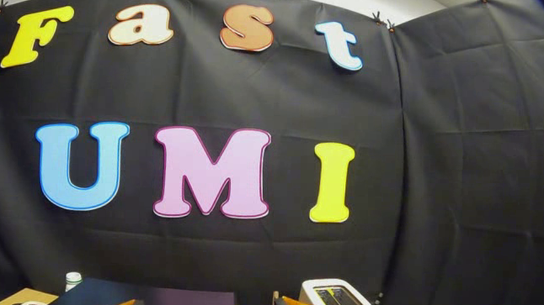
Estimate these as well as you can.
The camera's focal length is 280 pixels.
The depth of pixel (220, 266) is 0.764 m.
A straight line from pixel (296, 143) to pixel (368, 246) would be 0.512 m long.
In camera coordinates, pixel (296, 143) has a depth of 0.915 m.
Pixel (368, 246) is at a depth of 0.935 m.
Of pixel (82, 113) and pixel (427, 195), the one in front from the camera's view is pixel (82, 113).
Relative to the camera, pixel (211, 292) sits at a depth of 0.442 m.
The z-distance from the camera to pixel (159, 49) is 0.843 m.
